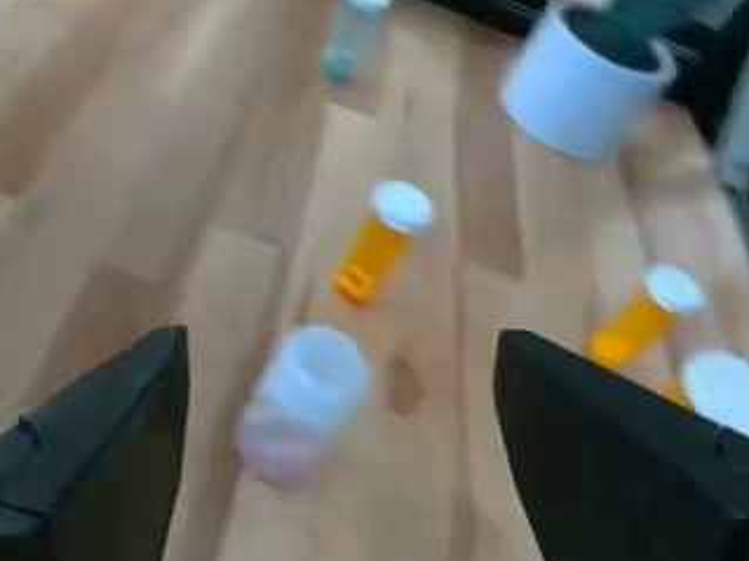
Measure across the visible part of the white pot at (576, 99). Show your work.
Physical span ≈ 9.2 cm
Edge pixels: (522, 52), (640, 114)
Span in pixels = √((640 - 522)² + (114 - 52)²) = 133 px
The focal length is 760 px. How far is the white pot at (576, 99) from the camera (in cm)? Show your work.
Distance from the camera = focal length × physical span / span in pixels = 760 × 9.2 / 133 = 52.6 cm
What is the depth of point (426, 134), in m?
0.503
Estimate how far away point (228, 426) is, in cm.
30.7
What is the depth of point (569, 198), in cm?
50.8
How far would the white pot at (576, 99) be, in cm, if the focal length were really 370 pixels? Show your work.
Distance from the camera = focal length × physical span / span in pixels = 370 × 9.2 / 133 = 25.6 cm
